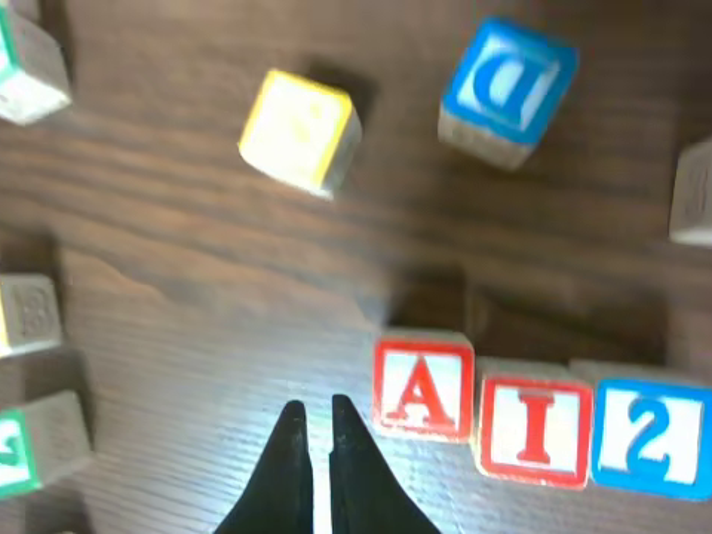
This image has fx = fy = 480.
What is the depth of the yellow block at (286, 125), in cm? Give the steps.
Real size ≈ 3.9 cm
Endpoints: (249, 110), (353, 153)
Size in pixels = √((353 − 249)² + (153 − 110)²) = 113 px
Distance = focal length × real size / size in pixels = 480 × 3.9 / 113 = 16.6 cm
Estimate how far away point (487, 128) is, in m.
0.14
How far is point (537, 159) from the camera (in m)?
0.17
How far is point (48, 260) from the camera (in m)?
0.21
